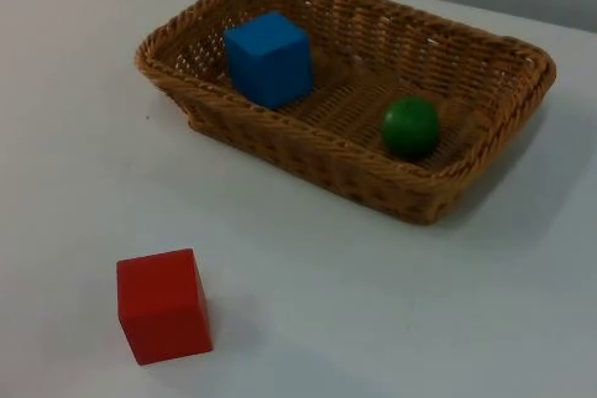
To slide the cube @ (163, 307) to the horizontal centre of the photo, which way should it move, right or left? Right
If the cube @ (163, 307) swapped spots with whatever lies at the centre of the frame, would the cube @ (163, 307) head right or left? Right
